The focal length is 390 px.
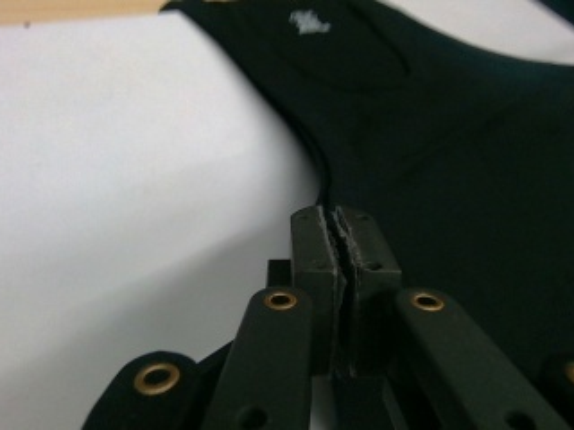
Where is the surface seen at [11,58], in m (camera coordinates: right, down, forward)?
(-0.137, -0.078, 0.196)

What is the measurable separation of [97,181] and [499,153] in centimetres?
24.1

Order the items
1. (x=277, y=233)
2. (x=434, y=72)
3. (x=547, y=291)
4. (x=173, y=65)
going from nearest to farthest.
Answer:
1. (x=277, y=233)
2. (x=547, y=291)
3. (x=173, y=65)
4. (x=434, y=72)

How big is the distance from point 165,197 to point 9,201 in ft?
0.190

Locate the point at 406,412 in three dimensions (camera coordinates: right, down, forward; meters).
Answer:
(0.021, 0.034, 0.066)

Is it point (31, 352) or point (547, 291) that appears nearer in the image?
point (31, 352)

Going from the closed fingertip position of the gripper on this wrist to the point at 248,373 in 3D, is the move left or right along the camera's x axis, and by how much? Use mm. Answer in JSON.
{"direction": "left", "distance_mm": 17}

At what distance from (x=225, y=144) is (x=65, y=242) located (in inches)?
3.48

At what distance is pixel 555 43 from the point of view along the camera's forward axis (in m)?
0.441

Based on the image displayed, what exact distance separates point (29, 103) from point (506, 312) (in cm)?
24.9

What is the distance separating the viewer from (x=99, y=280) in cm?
14.4

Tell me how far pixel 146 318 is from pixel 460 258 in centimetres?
15.2

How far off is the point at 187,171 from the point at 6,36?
12.4cm

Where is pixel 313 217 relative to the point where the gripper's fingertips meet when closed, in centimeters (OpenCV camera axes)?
(-0.4, -0.7, -0.1)

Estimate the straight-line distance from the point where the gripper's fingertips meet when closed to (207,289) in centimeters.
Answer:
6.2

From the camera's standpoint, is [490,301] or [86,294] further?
[490,301]

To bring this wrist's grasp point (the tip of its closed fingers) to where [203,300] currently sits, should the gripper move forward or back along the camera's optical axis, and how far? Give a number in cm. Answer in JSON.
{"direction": "forward", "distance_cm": 3.7}

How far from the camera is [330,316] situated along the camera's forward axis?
0.080 m

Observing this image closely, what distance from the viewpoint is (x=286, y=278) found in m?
0.092

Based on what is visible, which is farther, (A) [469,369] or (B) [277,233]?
(B) [277,233]

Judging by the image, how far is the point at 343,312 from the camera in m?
0.085

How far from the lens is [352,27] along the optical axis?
1.016 feet

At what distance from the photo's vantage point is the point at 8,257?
140 millimetres

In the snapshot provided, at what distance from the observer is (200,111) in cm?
21.1

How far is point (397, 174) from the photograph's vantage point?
0.720ft

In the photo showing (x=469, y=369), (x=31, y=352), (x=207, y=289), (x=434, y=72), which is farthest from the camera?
(x=434, y=72)

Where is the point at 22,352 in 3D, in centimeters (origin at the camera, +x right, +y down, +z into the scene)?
(-8.4, 4.3, 12.4)
